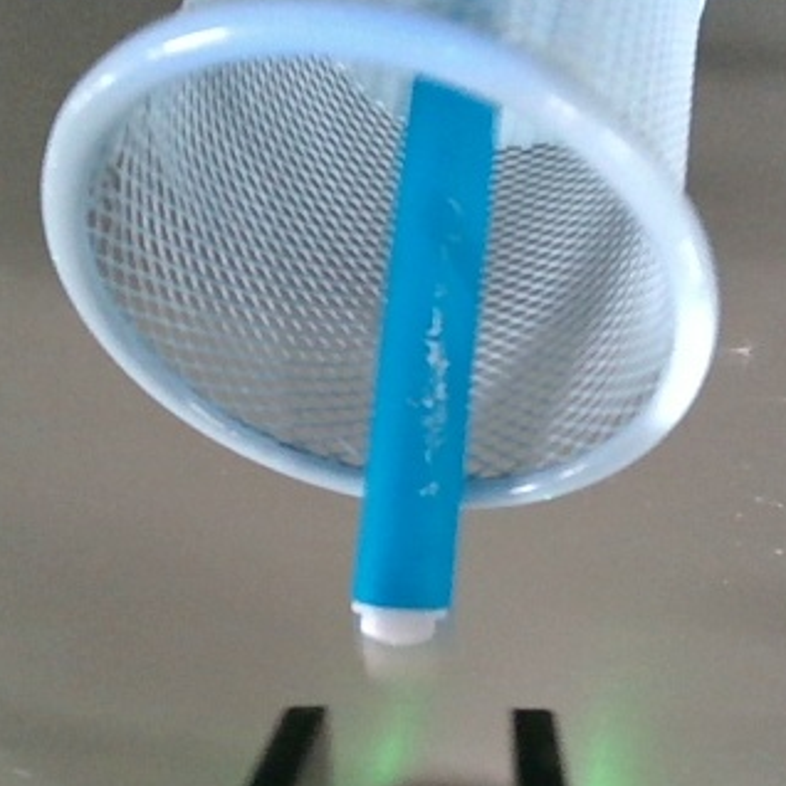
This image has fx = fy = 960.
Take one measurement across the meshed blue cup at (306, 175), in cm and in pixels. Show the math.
Actual span ~ 7.2 cm
Opposite edges: (43, 175), (680, 175)
Apparent span = 680 - 43 = 637 px
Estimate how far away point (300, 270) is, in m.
0.170
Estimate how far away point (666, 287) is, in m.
0.104
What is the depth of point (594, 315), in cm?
16.9
